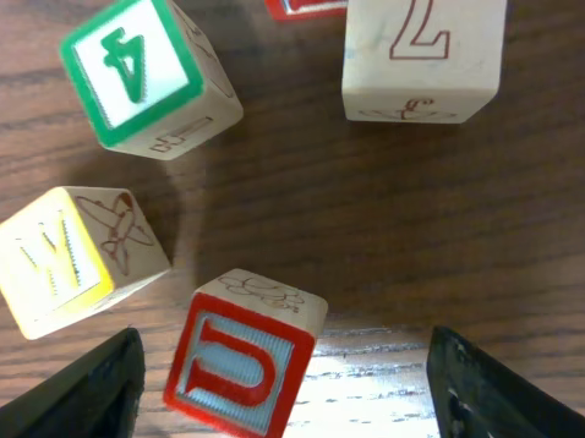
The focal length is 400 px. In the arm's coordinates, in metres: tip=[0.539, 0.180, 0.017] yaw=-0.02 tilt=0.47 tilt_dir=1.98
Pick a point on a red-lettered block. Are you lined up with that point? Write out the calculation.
Red-lettered block: pixel (255, 319)
Spot straight below the gripper: (279, 364)
Error right in the image ≈ -0.003 m
Error up in the image ≈ 0.012 m
Image right, in the arm's axes = (cos(yaw), sin(yaw)) = (cos(-0.02), sin(-0.02)) = (1.000, -0.020)
Image up, in the arm's axes = (-sin(yaw), cos(yaw)) = (0.020, 1.000)
Move = error right * image right + error up * image up = -0.003 * (1.000, -0.020) + 0.012 * (0.020, 1.000) = (-0.003, 0.012) m
Target = tip + move = (0.539, 0.180) + (-0.003, 0.012) = (0.536, 0.192) m
Length of the move = sqrt((-0.003)^2 + 0.012^2) = 0.012 m
Lined up (within 0.02 m)? 0.012 < 0.02, so yes
